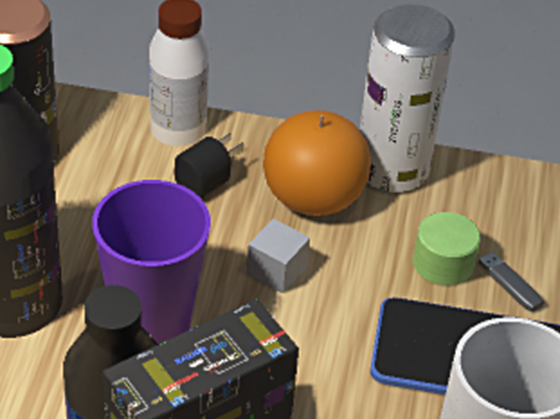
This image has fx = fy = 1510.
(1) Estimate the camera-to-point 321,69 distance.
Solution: 2251 millimetres
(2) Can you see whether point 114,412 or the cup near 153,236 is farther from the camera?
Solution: The cup near 153,236
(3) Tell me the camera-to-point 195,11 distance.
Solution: 1049 millimetres
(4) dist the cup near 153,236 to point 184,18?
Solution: 162 millimetres
